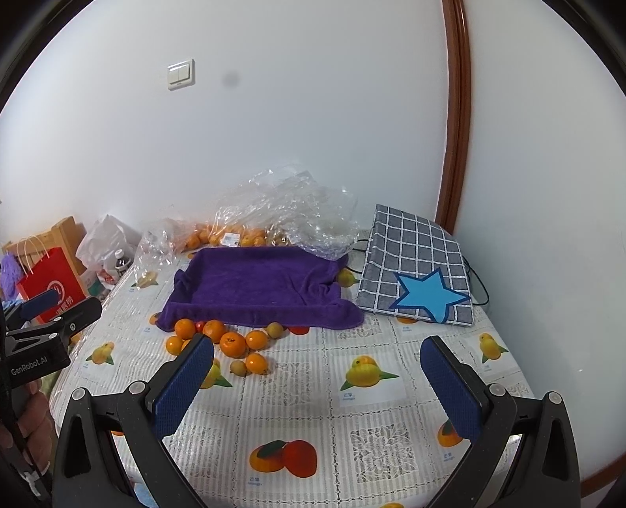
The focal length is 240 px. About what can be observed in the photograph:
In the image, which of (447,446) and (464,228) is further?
(464,228)

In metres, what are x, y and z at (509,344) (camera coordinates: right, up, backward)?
(0.470, -0.209, -0.409)

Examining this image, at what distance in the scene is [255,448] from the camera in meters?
0.23

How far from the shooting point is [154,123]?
0.56 meters

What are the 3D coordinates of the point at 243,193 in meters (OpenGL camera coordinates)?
(-0.194, 0.171, -0.647)

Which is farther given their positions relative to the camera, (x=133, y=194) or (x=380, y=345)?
(x=133, y=194)

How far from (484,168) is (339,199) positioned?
421 millimetres

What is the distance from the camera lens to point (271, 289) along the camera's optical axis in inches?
19.50

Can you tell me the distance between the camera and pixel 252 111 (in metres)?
0.58

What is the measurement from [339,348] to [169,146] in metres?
0.73

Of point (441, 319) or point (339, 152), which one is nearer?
point (441, 319)

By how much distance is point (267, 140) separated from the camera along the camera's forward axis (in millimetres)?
624

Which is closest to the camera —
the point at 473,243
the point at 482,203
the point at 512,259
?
the point at 512,259

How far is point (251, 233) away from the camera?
64.3cm

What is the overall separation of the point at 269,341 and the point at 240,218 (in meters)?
0.40

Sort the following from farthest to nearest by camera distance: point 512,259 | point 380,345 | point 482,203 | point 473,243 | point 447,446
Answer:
point 473,243 → point 482,203 → point 512,259 → point 380,345 → point 447,446

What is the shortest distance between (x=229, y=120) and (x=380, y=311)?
625 mm

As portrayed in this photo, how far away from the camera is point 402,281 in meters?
0.48

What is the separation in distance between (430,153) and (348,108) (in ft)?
0.94

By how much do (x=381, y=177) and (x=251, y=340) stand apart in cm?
57.8

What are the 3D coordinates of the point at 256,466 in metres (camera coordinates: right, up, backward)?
(-0.070, -0.255, -0.203)

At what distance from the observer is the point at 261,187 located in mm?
643

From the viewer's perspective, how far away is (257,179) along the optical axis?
2.067 ft
